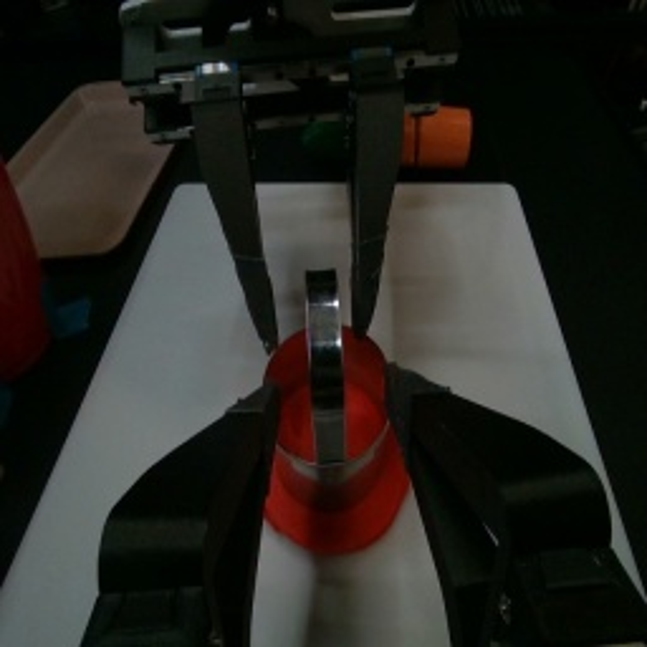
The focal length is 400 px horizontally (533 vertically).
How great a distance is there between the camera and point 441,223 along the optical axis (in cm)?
27.6

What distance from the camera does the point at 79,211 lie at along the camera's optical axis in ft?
1.031

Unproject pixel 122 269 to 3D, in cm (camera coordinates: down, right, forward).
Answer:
(-2.9, -14.1, 27.5)

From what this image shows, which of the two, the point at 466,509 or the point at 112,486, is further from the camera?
the point at 112,486

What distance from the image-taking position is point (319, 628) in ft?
0.509

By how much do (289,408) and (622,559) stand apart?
0.143m

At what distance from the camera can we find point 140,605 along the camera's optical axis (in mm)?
68

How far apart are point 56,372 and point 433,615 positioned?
0.225 meters

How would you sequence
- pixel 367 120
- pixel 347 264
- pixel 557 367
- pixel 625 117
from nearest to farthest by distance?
pixel 367 120 → pixel 557 367 → pixel 347 264 → pixel 625 117

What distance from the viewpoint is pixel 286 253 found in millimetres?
271

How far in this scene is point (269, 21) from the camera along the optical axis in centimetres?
15.1

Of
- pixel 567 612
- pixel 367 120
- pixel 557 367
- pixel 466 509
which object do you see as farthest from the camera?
pixel 557 367

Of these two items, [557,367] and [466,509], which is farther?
[557,367]

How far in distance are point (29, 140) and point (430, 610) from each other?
1.520 ft

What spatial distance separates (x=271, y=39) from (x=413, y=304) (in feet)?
0.447

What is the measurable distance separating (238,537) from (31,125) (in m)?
0.452

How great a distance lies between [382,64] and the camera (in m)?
0.152

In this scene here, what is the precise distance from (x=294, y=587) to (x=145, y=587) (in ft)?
0.351

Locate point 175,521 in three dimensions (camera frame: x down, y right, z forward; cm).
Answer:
(2.7, -2.7, 7.1)

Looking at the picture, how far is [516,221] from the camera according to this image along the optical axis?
0.891ft

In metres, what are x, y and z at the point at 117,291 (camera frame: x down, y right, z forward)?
(-0.017, -0.138, 0.263)

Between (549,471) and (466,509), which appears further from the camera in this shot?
(466,509)

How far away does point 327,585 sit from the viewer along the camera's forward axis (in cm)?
16.3
